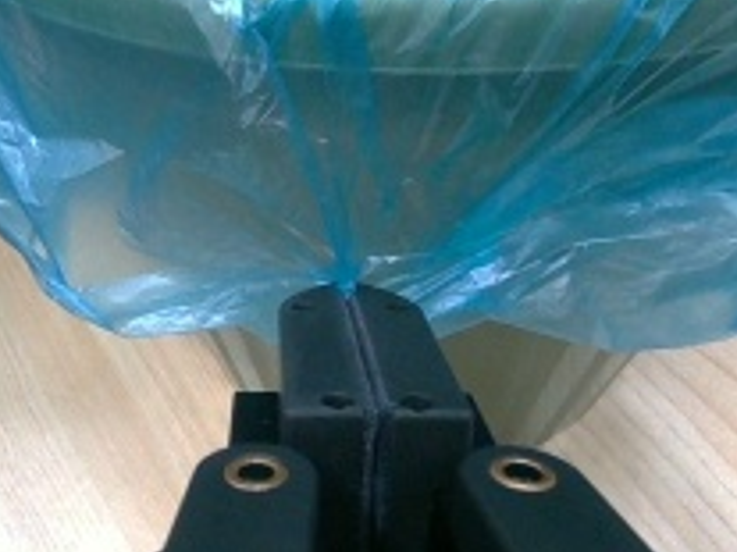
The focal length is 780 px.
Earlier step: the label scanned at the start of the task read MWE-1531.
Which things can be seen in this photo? A bin lined with a plastic bag, a black gripper and a wood-grain surface are in view.
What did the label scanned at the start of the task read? MWE-1531
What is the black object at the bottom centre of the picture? It is a gripper with its two jaws closed together.
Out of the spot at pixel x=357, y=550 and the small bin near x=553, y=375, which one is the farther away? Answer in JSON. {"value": "small bin near x=553, y=375"}
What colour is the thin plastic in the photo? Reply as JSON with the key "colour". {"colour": "blue"}
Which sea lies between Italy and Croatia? The Adriatic Sea
